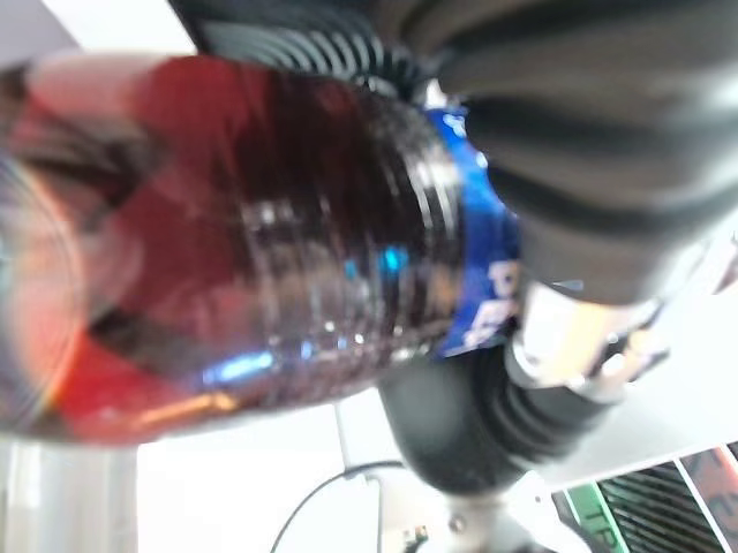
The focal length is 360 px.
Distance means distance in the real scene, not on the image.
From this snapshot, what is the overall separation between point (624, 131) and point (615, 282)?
28 millimetres

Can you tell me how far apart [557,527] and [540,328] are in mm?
155

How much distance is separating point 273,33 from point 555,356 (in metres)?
0.094

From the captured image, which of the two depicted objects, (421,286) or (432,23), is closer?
(432,23)

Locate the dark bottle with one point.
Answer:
[287,232]

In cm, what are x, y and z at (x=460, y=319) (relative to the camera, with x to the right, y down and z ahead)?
(1.9, 0.5, 8.1)

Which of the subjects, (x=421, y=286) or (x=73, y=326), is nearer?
(x=73, y=326)

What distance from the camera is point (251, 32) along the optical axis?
0.072 m

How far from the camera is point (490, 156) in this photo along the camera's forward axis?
0.201ft

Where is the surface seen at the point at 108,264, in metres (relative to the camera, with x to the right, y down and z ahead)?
(-0.036, -0.004, 0.049)

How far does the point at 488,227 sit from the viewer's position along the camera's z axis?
77 millimetres

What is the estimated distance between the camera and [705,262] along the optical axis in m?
0.086

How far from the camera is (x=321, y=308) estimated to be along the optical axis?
0.060m

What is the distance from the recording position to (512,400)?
0.458ft

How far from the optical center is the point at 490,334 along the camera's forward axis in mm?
88

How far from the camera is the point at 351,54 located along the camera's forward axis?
0.260 feet
